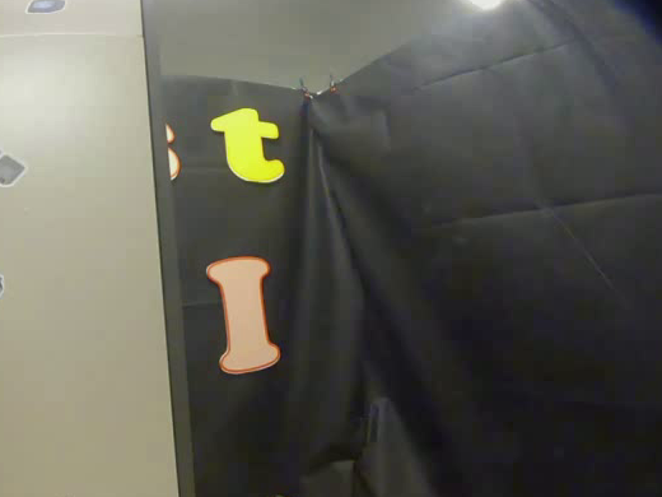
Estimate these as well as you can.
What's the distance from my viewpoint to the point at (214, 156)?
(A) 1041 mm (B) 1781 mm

(A)

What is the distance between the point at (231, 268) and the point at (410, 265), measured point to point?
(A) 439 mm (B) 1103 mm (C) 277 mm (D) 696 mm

(A)

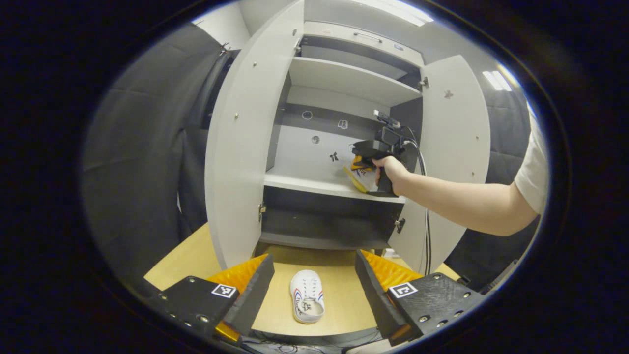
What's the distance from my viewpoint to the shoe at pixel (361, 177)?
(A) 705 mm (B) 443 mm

(B)

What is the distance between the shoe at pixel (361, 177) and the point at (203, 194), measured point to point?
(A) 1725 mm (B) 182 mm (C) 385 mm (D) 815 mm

(D)

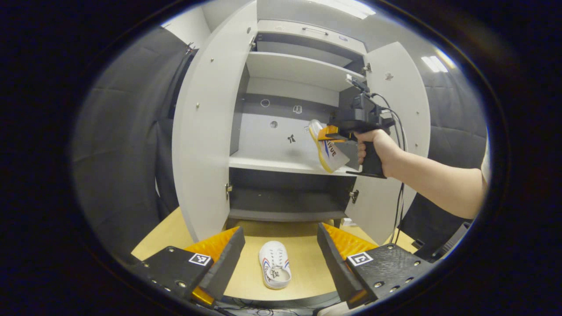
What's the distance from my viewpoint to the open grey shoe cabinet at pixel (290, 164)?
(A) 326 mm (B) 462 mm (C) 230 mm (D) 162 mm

(B)

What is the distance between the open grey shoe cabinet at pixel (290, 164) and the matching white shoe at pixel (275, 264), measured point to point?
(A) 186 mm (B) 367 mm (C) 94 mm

(B)

